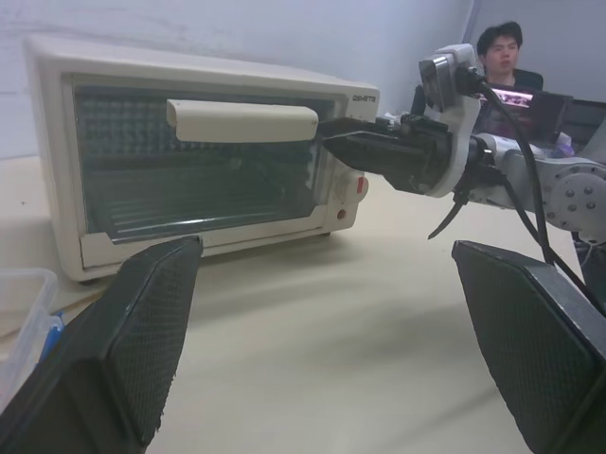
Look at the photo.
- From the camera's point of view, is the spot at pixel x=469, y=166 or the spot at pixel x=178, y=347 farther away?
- The spot at pixel x=469, y=166
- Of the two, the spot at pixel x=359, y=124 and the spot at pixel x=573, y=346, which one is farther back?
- The spot at pixel x=359, y=124
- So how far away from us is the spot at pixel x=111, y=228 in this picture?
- 29.8 centimetres
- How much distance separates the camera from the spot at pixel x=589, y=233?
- 29.4 centimetres
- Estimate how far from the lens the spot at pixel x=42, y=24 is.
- 51.5 centimetres
